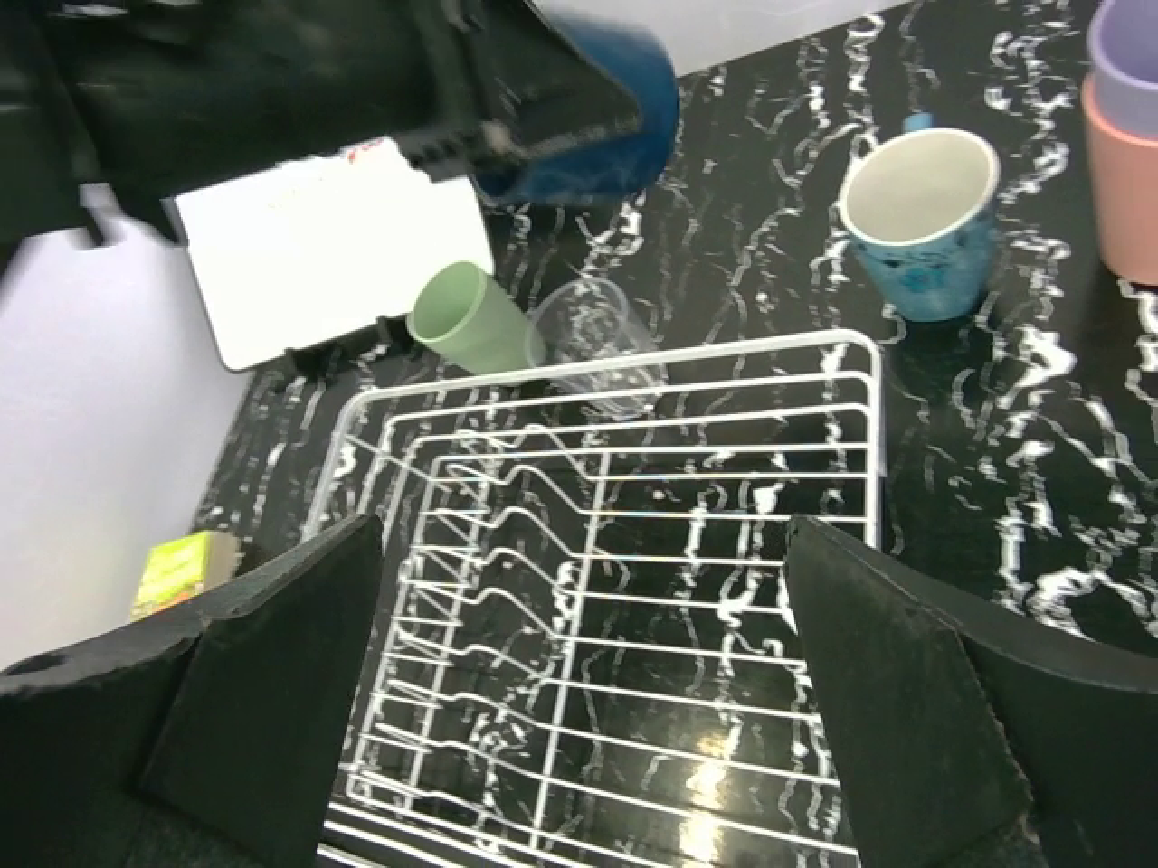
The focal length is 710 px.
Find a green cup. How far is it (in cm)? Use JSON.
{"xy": [489, 344], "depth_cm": 57.5}
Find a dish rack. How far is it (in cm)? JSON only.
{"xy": [585, 695], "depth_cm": 48.3}
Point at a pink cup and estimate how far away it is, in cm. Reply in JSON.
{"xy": [1124, 161], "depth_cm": 33.3}
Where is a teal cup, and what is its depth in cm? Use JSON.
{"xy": [918, 216], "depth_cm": 43.5}
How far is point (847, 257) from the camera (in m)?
0.520
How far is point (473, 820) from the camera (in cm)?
48.8
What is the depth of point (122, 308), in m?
0.799
